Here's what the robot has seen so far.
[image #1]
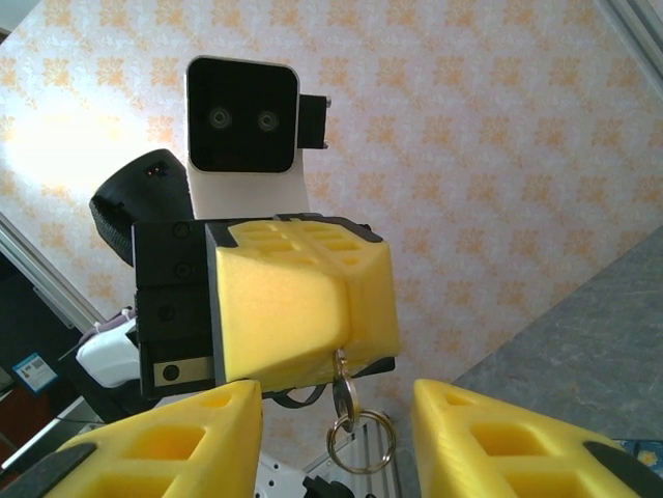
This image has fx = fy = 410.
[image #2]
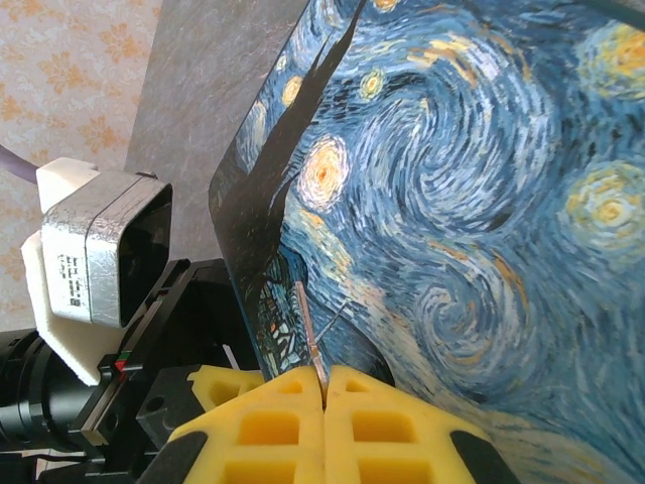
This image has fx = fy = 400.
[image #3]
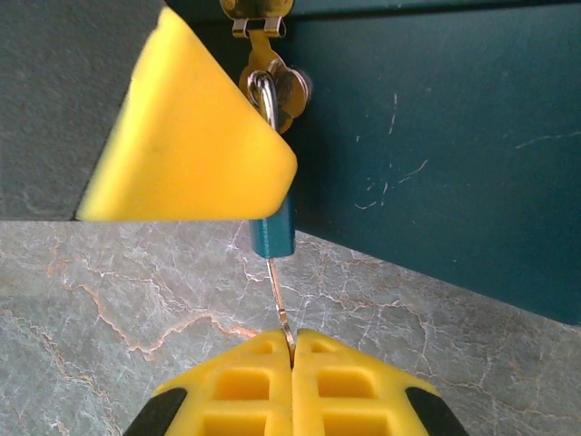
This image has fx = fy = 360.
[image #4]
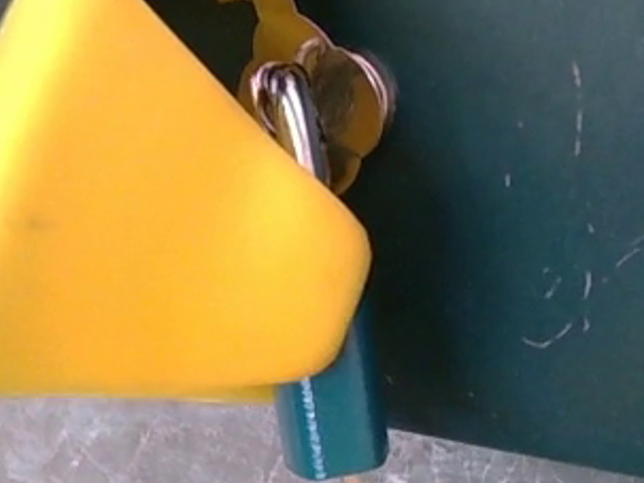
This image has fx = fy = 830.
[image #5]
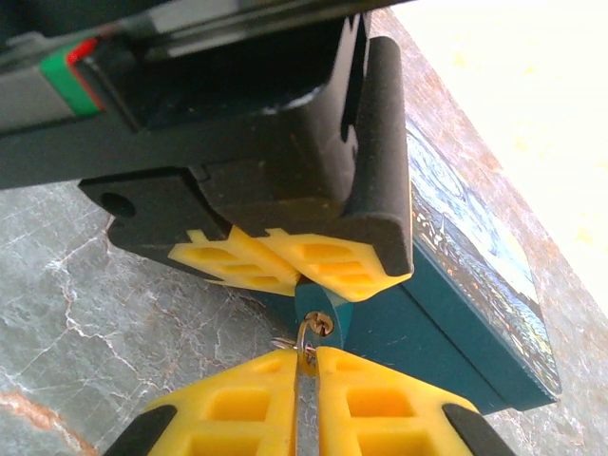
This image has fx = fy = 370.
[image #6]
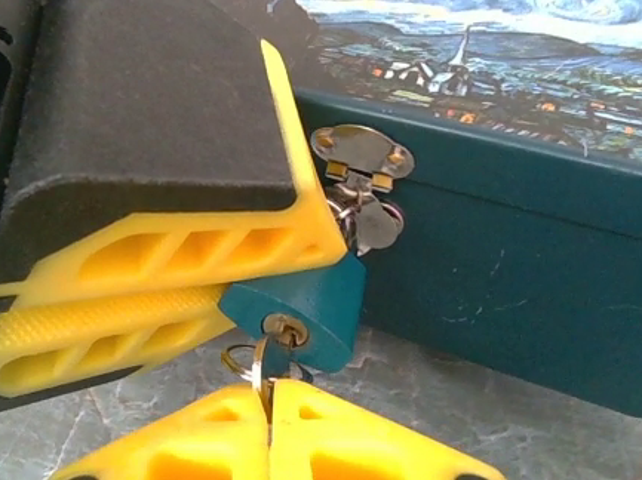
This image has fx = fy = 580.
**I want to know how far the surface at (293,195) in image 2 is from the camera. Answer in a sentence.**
The range from the camera to the surface at (293,195) in image 2 is 0.130 metres.

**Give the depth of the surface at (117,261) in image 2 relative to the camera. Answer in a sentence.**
The surface at (117,261) in image 2 lies at roughly 0.119 metres from the camera.

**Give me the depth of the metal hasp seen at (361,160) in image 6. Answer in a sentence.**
In camera coordinates, the metal hasp seen at (361,160) in image 6 has a depth of 0.128 metres.

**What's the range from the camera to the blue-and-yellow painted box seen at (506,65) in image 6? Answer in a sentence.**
From where the picture was taken, the blue-and-yellow painted box seen at (506,65) in image 6 is about 0.139 metres away.

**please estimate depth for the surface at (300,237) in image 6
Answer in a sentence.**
Along the camera's viewing axis, the surface at (300,237) in image 6 is 0.094 metres out.

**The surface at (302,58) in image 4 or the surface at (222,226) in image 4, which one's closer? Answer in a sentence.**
Out of the surface at (222,226) in image 4 and the surface at (302,58) in image 4, closest to the camera is the surface at (222,226) in image 4.

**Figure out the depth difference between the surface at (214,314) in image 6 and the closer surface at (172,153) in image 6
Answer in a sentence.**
The surface at (214,314) in image 6 is farther from the camera than the surface at (172,153) in image 6 by 0.039 metres.

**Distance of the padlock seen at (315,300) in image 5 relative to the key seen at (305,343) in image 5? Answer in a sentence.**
The key seen at (305,343) in image 5 and the padlock seen at (315,300) in image 5 are 0.012 metres apart.

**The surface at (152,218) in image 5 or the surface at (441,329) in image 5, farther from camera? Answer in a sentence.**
Of the pair the surface at (152,218) in image 5 and the surface at (441,329) in image 5, the one farther out is the surface at (441,329) in image 5.

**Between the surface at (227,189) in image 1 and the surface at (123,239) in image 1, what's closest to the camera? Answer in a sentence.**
Of the surface at (227,189) in image 1 and the surface at (123,239) in image 1, the camera is closer to the surface at (227,189) in image 1.

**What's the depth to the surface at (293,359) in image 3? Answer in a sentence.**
Measured from the camera, the surface at (293,359) in image 3 is 0.076 metres away.

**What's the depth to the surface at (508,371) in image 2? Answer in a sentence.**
Measured from the camera, the surface at (508,371) in image 2 is 0.073 metres away.

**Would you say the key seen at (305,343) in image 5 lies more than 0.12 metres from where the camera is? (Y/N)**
N

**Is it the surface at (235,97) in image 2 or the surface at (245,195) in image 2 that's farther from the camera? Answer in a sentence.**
Between the surface at (245,195) in image 2 and the surface at (235,97) in image 2, the one that lies farther from the camera is the surface at (235,97) in image 2.

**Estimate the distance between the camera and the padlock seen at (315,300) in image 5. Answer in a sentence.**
Looking through the camera, the padlock seen at (315,300) in image 5 is about 0.099 metres away.

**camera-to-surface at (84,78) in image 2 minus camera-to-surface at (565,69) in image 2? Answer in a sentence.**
The extra depth of the surface at (84,78) in image 2 over the surface at (565,69) in image 2 is 0.507 metres.

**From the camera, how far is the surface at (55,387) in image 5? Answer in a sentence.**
The surface at (55,387) in image 5 lies at roughly 0.135 metres from the camera.

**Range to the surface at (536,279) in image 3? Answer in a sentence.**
From where the picture was taken, the surface at (536,279) in image 3 is about 0.071 metres away.

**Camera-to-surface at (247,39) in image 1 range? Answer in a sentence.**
The surface at (247,39) in image 1 lies at roughly 0.664 metres from the camera.

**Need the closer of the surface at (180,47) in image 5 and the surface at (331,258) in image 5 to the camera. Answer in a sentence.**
Checking the surface at (180,47) in image 5 against the surface at (331,258) in image 5, the one with less depth is the surface at (180,47) in image 5.

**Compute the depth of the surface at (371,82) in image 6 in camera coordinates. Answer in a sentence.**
In camera coordinates, the surface at (371,82) in image 6 has a depth of 0.133 metres.

